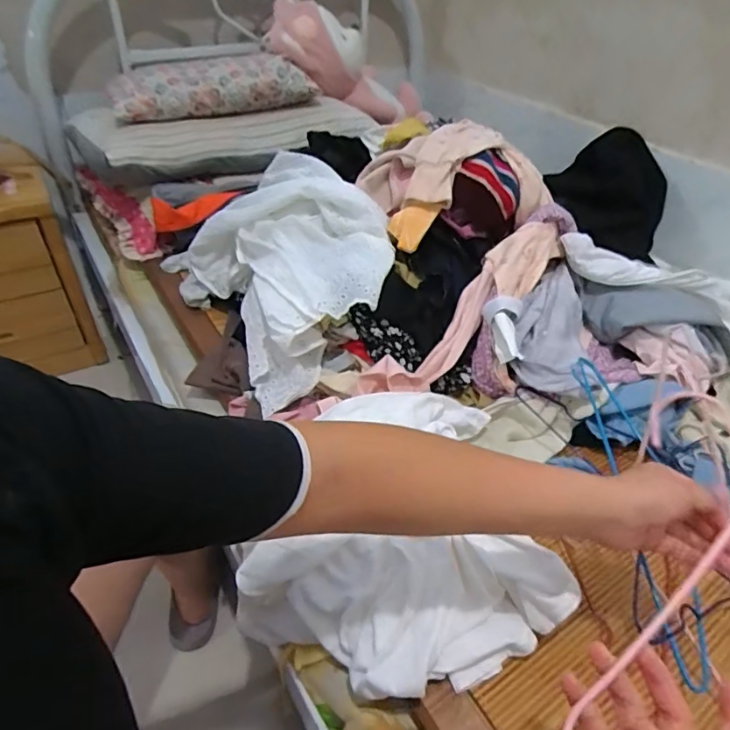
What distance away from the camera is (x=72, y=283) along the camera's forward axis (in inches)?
47.49

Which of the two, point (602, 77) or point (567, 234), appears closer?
point (567, 234)

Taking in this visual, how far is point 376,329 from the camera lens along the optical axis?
0.734 m

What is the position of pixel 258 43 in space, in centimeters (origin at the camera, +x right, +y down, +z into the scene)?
(-29.7, -89.7, 139.5)

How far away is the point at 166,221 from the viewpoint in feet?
3.308

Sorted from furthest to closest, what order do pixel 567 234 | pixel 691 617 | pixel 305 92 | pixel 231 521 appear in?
pixel 305 92, pixel 567 234, pixel 691 617, pixel 231 521

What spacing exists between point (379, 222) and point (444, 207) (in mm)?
104

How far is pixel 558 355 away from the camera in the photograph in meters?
0.724

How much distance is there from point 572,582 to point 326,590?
25.0 centimetres

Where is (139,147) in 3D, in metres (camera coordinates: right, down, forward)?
(-0.469, -0.453, 1.040)

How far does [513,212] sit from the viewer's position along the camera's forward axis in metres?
0.829

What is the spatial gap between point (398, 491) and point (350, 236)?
0.525 metres

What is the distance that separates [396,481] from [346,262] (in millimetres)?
456

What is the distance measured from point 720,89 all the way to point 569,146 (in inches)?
13.96

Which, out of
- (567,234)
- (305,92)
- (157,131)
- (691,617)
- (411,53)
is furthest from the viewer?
(411,53)

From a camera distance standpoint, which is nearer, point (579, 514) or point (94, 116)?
point (579, 514)

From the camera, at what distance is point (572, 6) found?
1.368m

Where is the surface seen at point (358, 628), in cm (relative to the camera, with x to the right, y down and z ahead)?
(-0.7, 26.3, 49.9)

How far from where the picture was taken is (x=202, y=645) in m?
0.900

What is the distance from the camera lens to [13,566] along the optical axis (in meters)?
0.216

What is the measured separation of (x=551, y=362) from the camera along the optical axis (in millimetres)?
721

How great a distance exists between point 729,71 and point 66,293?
162.0 centimetres

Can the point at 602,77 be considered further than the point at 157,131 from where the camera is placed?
Yes
